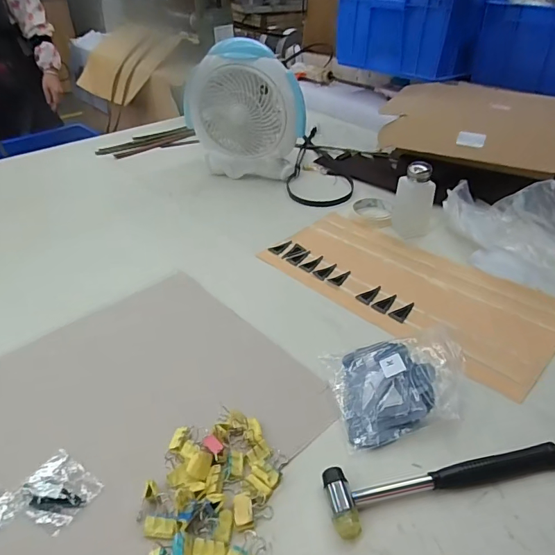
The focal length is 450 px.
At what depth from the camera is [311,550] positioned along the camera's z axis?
0.39 meters

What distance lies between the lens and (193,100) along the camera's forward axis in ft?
2.99

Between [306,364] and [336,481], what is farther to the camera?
[306,364]

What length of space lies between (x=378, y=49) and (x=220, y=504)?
46.25 inches

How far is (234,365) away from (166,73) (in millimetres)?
1211

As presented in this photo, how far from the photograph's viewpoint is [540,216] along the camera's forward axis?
63.5 cm

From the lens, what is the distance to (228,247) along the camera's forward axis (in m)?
0.78

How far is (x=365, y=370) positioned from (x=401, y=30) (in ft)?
3.16

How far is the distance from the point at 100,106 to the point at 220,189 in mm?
1269

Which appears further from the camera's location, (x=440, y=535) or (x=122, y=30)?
(x=122, y=30)

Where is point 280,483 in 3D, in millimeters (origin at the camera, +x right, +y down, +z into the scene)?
(3, 202, 443)

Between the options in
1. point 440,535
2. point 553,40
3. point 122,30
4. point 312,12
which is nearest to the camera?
point 440,535

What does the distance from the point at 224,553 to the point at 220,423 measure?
4.97 inches

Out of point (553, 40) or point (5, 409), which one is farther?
point (553, 40)

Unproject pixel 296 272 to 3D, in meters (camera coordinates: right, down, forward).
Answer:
(0.031, -0.007, 0.723)

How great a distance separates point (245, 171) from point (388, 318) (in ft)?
1.71

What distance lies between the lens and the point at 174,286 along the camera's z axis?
26.86 inches

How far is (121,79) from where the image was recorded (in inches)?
63.02

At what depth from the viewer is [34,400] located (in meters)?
0.53

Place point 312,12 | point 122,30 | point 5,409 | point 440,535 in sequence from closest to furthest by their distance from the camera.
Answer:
point 440,535, point 5,409, point 312,12, point 122,30

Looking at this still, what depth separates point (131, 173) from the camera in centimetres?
102.1

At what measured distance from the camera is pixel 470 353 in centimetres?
57.4

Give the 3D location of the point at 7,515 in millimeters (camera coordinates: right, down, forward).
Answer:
(-249, 221, 423)
